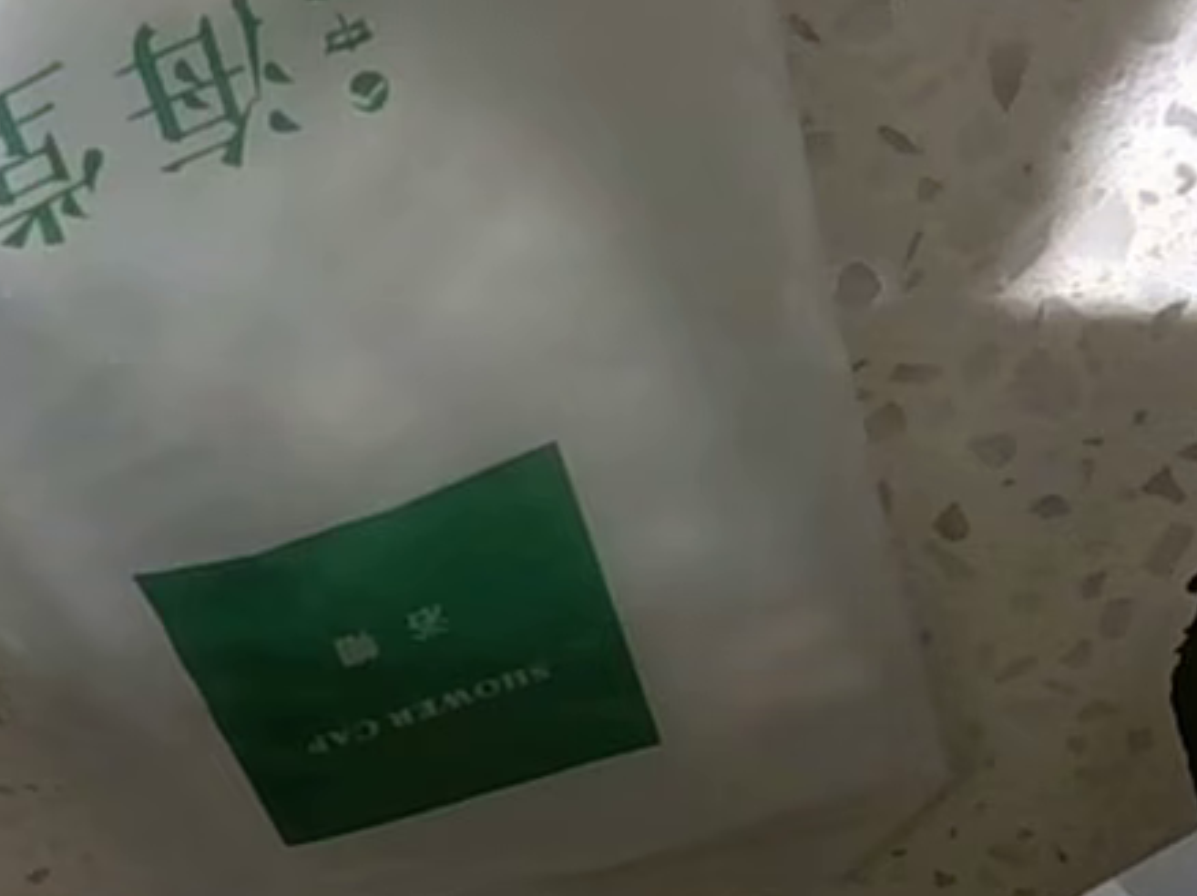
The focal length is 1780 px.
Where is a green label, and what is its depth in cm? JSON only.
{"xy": [400, 646], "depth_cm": 12.3}
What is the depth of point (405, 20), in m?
0.099
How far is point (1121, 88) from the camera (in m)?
0.113
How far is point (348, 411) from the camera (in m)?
0.111
